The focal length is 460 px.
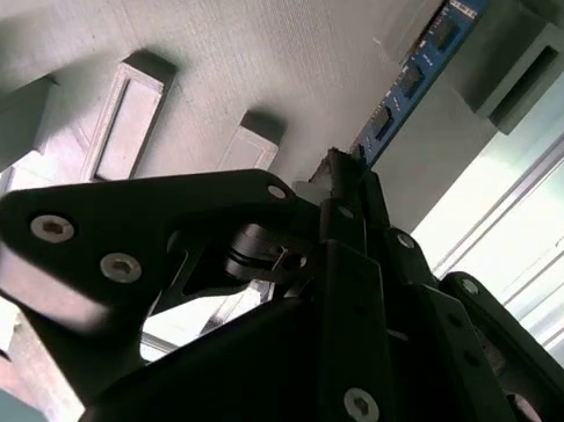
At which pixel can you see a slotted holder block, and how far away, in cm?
(491, 45), 15.4 cm

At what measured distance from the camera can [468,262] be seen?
0.22m

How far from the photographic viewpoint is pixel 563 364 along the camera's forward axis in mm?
250

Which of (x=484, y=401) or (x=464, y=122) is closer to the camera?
(x=484, y=401)

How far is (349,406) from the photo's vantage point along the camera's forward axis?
2.56 inches

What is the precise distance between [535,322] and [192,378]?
22.8 cm

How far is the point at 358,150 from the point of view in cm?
16.3

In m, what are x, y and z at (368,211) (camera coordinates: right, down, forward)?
(0.026, 0.000, 0.137)

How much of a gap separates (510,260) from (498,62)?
10.8 cm

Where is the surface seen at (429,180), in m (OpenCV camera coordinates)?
(0.064, -0.013, 0.194)

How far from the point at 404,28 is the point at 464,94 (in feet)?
0.12

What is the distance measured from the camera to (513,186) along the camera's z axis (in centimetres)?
19.6

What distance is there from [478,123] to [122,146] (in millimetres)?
142

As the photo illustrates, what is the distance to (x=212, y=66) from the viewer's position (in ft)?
0.58

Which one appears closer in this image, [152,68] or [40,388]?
[40,388]

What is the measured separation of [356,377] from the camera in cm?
7.0

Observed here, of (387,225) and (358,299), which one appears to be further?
(387,225)

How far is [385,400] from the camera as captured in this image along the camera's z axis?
0.07 meters
